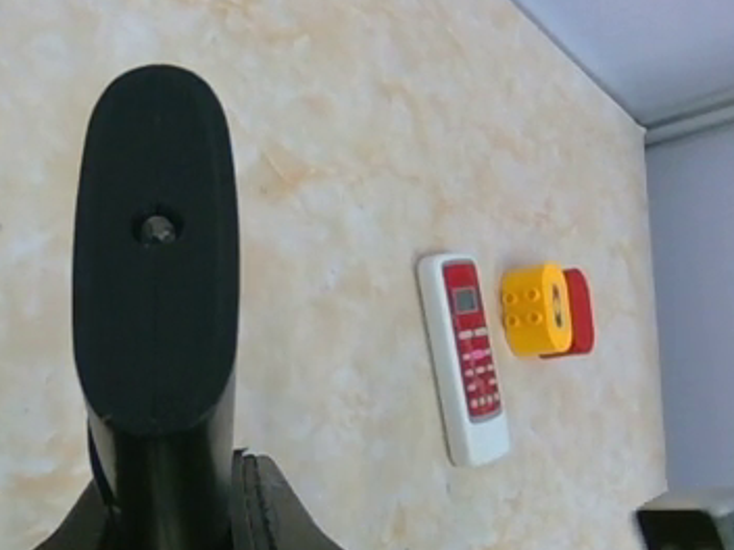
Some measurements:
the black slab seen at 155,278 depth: 7.7 centimeters
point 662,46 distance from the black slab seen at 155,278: 89.9 centimeters
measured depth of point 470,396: 57.5 centimeters
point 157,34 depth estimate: 43.3 centimeters
